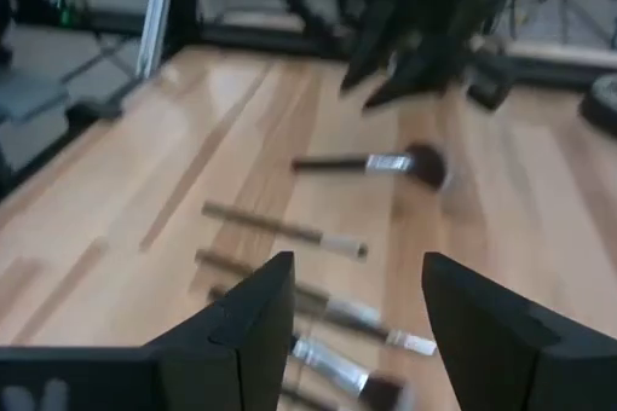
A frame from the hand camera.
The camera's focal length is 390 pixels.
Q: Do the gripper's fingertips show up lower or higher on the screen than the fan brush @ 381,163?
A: Lower
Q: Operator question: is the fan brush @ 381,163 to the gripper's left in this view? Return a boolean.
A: False
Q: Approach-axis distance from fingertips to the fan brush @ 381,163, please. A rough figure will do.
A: 0.28 metres
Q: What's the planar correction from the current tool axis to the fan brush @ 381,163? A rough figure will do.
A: Right: 0.05 metres, down: 0.05 metres
